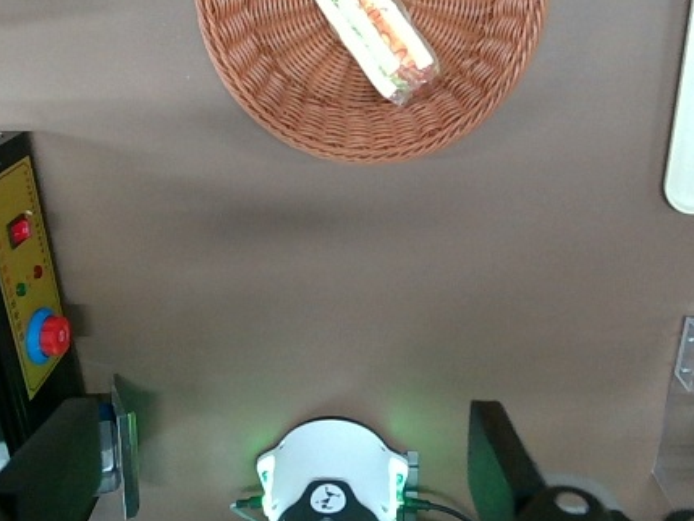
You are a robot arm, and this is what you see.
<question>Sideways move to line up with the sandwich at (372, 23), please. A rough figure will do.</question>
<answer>The left-right offset of the sandwich at (372, 23) with respect to the end effector is 4 centimeters right.</answer>
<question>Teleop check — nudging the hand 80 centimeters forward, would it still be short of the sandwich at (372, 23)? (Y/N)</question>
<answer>N.</answer>
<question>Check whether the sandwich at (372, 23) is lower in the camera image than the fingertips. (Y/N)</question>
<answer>N.</answer>
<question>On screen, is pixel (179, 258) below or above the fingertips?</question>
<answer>Pixel (179, 258) appears above the fingertips in the shot.</answer>
